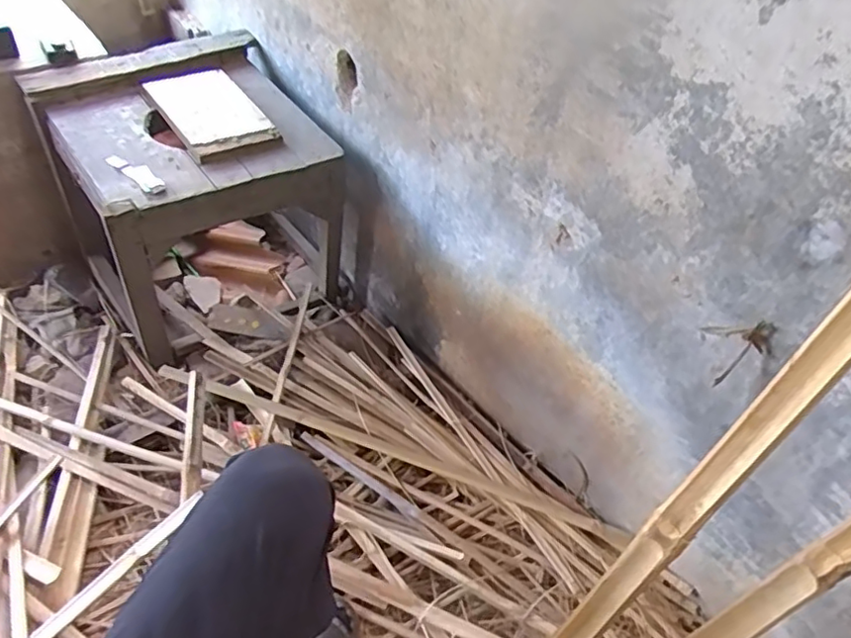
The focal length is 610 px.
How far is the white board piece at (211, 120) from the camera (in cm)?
110.4
